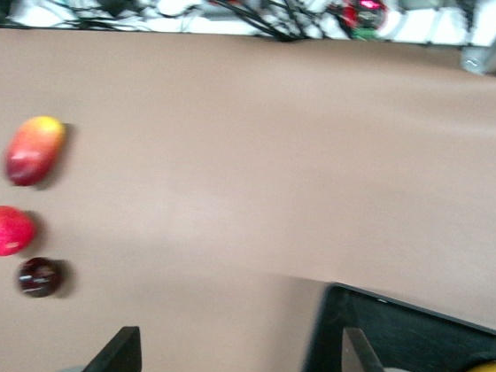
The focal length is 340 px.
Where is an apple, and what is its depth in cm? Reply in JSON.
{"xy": [5, 229], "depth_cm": 50.7}
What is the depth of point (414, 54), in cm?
47.1
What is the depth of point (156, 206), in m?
0.524
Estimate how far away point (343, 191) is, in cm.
47.1
